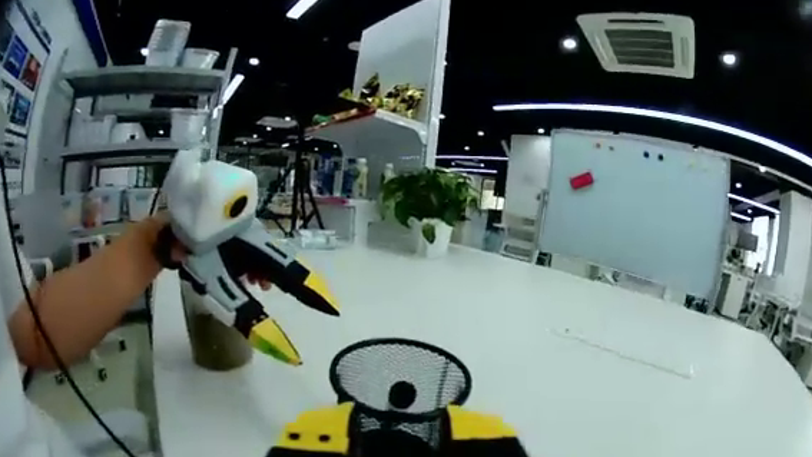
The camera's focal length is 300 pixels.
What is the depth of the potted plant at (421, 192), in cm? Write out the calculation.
Real span ≈ 25.4 cm
Opposite edges: (404, 173), (453, 227)
Apparent span = √((453 - 404)² + (227 - 173)²) = 73 px
Depth = focal length × real span / apparent span = 300 × 25.4 / 73 = 104.4 cm
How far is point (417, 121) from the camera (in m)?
1.287
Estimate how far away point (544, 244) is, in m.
1.330
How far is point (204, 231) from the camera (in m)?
0.207
